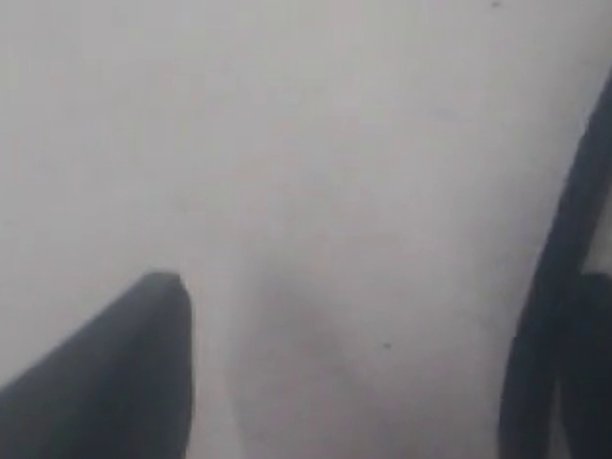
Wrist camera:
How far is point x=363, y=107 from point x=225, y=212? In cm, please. approx. 2.6 centimeters
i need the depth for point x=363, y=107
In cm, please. approx. 13.3 centimeters
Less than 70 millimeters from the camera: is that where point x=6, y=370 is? no
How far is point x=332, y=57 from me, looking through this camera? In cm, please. approx. 13.5 centimeters
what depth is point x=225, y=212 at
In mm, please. approx. 141 millimeters
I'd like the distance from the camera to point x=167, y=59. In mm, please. approx. 144 millimeters
